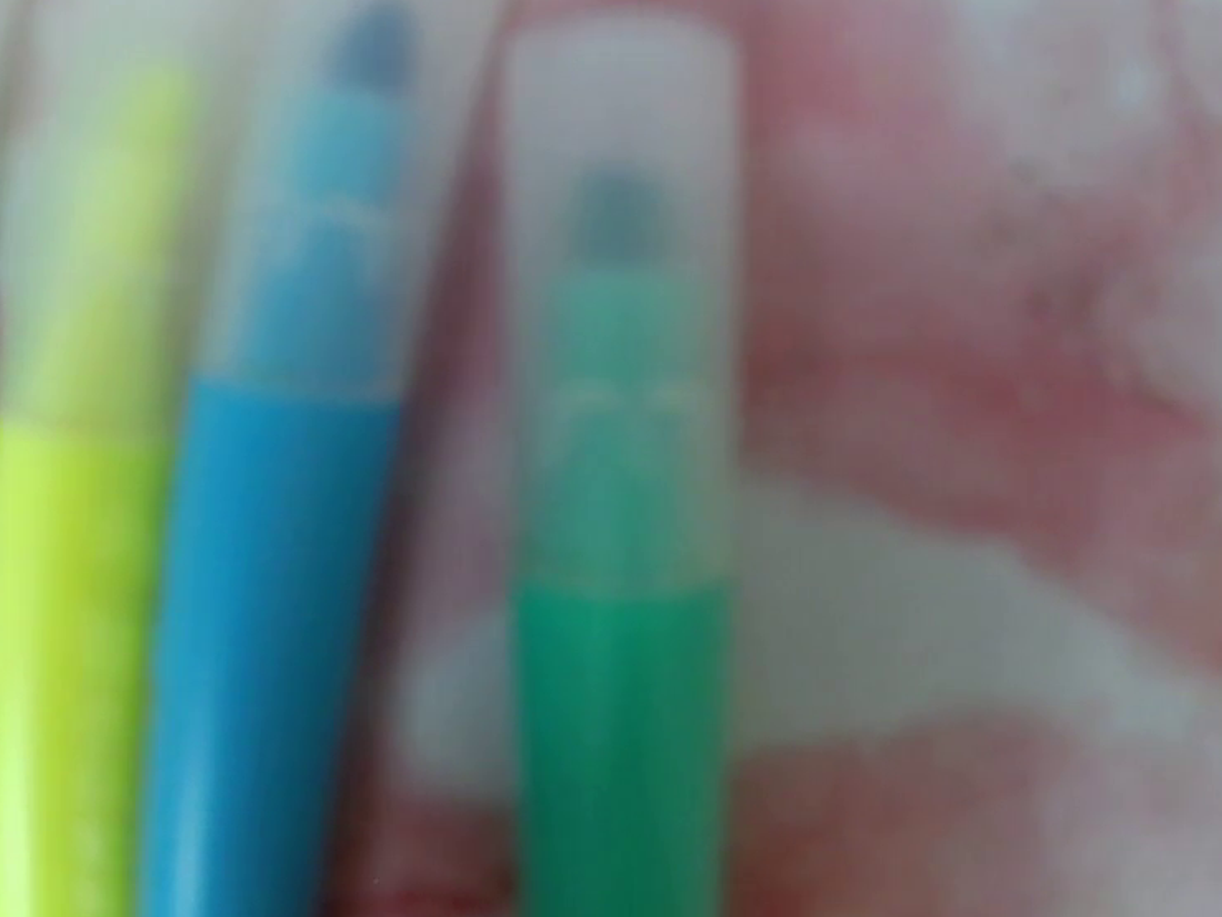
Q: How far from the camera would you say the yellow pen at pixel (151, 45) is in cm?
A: approximately 7.3 centimetres
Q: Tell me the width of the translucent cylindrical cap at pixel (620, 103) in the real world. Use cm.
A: approximately 1.5 centimetres
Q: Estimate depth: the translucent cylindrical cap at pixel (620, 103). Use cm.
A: approximately 7.0 centimetres
